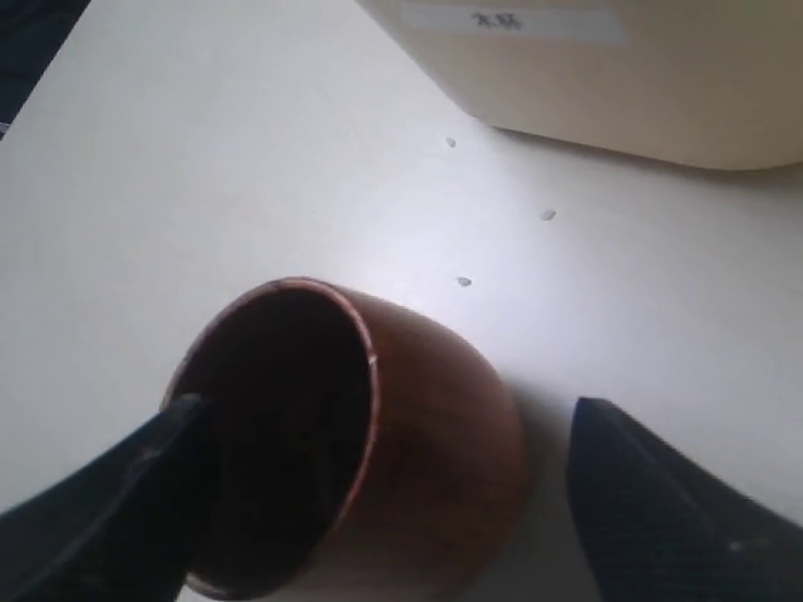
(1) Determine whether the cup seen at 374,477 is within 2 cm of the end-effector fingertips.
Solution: yes
